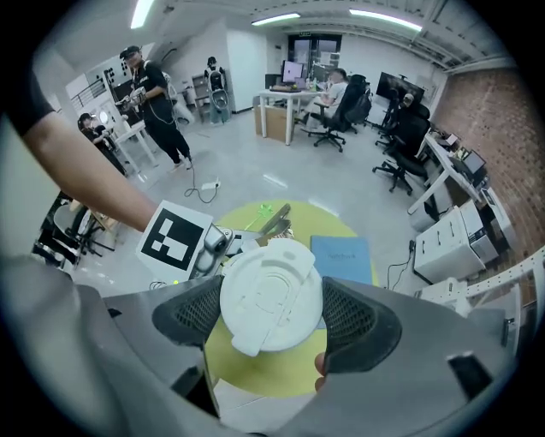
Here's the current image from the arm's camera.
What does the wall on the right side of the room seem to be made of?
It seems to be made of brick.
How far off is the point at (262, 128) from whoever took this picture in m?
Roughly 1.92m from the viewpoint.
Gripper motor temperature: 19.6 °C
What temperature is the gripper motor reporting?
19.6 °C
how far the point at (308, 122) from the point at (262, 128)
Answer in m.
I get 0.92m.
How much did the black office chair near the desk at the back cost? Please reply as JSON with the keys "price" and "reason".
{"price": null, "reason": "The photo doesn't show what the chair cost."}
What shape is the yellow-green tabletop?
Round
